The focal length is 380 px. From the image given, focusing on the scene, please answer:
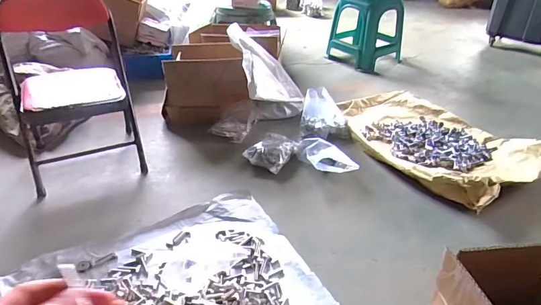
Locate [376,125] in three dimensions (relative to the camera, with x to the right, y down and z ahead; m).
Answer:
(0.427, -0.107, 1.516)

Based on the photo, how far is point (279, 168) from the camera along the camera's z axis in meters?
1.242

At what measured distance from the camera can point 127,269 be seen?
2.997 feet

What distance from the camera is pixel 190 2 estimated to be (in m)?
2.045

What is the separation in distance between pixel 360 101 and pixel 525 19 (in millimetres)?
1274

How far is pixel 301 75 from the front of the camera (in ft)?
6.591

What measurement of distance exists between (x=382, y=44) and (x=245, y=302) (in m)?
1.738

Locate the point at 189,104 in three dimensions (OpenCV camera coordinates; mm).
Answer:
(-326, -194, 1514)

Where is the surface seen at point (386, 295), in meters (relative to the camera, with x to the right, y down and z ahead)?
(0.276, 0.342, 0.895)

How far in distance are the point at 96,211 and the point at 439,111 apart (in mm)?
1364

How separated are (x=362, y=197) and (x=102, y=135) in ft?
3.328

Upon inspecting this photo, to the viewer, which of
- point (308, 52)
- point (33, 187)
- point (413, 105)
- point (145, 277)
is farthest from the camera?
point (308, 52)

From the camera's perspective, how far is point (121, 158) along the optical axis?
1.326 m

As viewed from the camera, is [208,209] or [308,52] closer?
[208,209]

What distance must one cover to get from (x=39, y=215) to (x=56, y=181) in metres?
0.150

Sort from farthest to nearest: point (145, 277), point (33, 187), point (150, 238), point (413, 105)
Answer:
point (413, 105) → point (33, 187) → point (150, 238) → point (145, 277)

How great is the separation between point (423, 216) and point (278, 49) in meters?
0.975

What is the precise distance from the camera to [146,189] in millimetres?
1192

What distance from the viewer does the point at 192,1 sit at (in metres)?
2.046

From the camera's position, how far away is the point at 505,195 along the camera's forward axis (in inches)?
42.20

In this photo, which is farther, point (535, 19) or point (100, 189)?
point (535, 19)

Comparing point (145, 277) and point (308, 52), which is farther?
point (308, 52)

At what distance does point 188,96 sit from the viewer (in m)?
1.496
